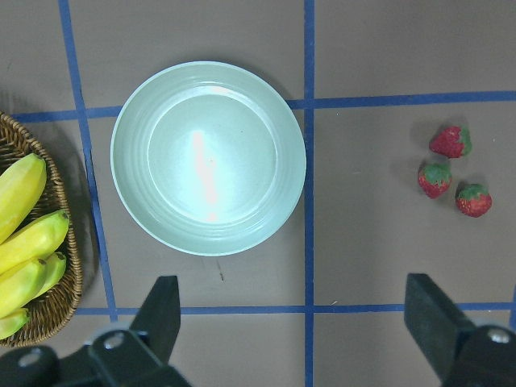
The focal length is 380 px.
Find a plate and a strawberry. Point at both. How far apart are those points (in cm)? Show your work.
Plate: at (208, 156), depth: about 39.2 cm
Strawberry: at (473, 201), depth: about 37.5 cm
Gap in the image plane: about 27.1 cm
Depth gap = 39.2 - 37.5 = 1.7 cm
Straight-line distance = sqrt(gap in the image plane^2 + depth gap^2) = sqrt(27.1^2 + 1.7^2) = 27.2 cm
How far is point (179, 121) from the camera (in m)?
0.382
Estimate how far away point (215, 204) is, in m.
0.404
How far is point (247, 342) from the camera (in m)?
0.460
